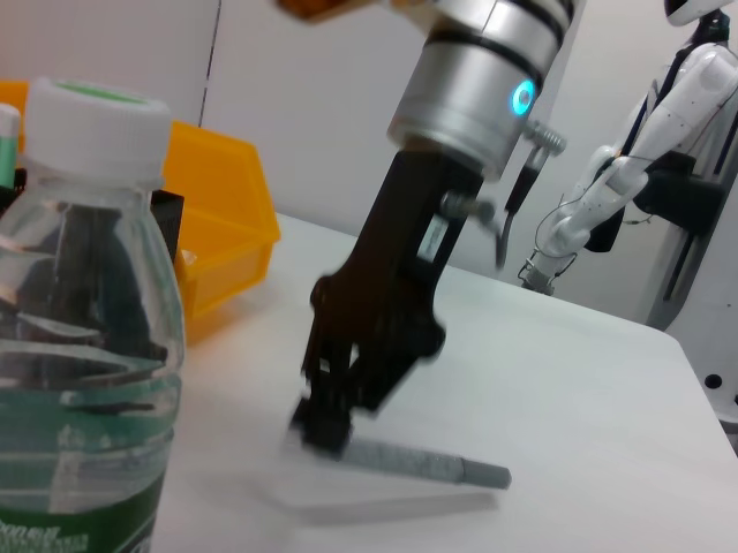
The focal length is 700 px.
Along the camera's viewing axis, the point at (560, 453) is 443 millimeters out.
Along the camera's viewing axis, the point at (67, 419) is 167 millimeters out.
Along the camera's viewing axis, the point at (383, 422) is 423 millimeters out.
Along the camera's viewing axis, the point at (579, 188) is 2056 millimeters out.
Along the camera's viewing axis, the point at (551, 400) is 516 millimeters out.
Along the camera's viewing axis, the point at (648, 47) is 2280 millimeters out.
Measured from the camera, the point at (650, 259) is 2379 millimeters away.
